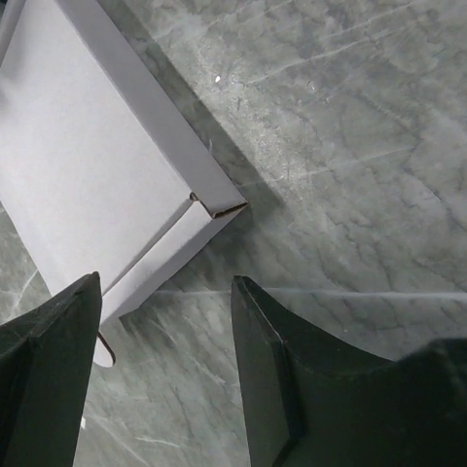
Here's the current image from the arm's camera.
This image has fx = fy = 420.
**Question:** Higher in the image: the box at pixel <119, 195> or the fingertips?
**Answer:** the box at pixel <119, 195>

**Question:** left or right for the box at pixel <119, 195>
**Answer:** left

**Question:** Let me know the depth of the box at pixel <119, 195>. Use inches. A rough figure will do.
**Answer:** 6 inches

